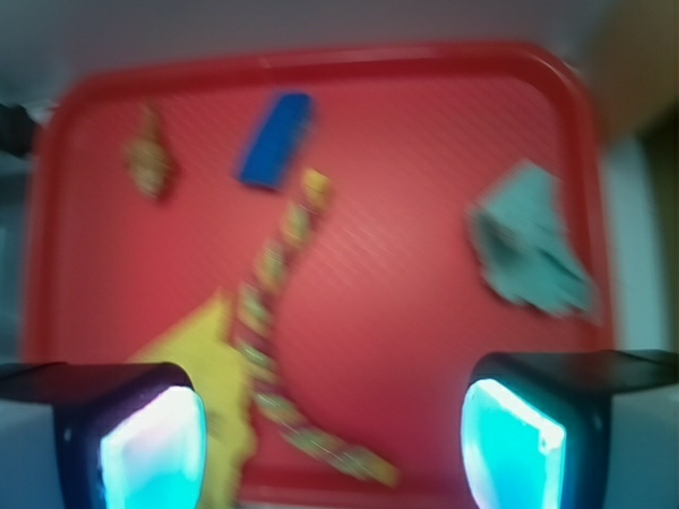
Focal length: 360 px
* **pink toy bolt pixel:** No pink toy bolt visible
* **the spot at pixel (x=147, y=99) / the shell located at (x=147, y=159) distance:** 64 millimetres
